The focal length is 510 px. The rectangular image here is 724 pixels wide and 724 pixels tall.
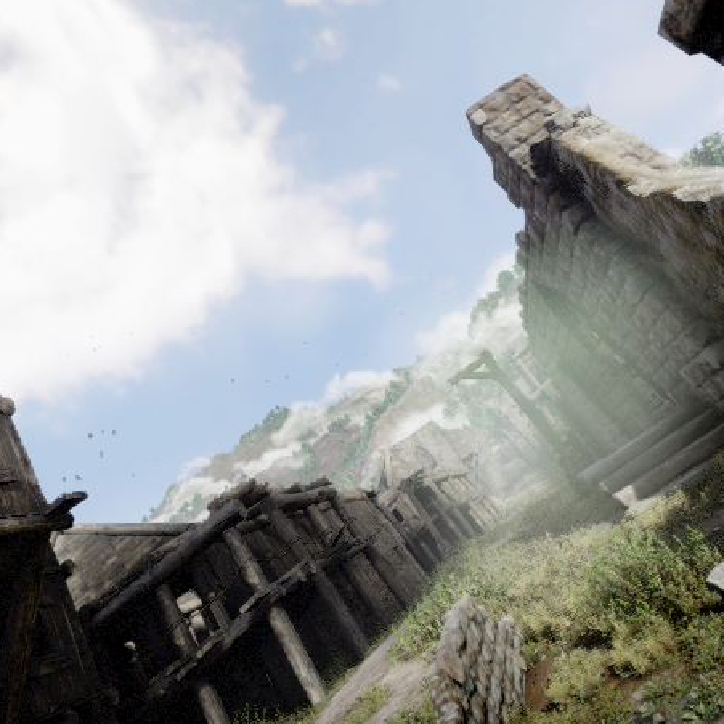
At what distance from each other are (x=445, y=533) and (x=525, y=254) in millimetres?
27539

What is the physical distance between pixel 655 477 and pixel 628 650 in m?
4.73

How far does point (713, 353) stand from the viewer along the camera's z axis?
282 inches

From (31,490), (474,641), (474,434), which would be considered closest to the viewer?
(474,641)

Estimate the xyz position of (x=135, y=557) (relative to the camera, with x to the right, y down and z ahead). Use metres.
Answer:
(-7.10, 6.02, 16.72)

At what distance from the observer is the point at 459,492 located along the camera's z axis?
38399 millimetres

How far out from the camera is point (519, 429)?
253 feet

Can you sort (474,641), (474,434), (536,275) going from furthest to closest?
(474,434) > (536,275) > (474,641)

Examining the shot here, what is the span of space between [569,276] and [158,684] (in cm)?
1333

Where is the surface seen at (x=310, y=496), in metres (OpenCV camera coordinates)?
(-1.71, 4.38, 17.68)

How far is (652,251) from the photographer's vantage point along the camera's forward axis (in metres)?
7.31

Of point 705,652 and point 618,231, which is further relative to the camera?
point 618,231

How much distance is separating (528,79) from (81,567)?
62.0ft

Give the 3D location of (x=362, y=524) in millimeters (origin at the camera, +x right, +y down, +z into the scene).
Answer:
(12, 7797, 26238)

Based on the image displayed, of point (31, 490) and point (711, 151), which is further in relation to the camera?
point (711, 151)

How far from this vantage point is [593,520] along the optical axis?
10.2m

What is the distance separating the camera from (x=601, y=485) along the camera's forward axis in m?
9.41

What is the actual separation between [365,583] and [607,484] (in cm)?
938

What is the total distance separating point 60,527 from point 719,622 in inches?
392

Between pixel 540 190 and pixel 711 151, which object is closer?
pixel 540 190

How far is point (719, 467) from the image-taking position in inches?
281

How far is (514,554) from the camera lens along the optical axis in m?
12.0

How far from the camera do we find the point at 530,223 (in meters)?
10.6
